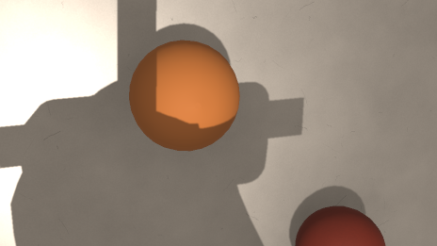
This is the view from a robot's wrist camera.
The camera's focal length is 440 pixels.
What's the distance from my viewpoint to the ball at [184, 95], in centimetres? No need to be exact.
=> I'd say 20 centimetres.
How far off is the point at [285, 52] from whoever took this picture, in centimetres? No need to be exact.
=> Around 27 centimetres.
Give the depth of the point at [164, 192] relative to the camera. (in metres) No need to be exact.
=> The camera is 0.27 metres from the point at [164, 192].
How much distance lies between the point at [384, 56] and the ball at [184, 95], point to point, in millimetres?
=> About 155 millimetres, straight-line.
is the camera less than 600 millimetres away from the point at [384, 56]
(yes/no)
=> Yes
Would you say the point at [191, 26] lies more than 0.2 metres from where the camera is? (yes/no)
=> Yes
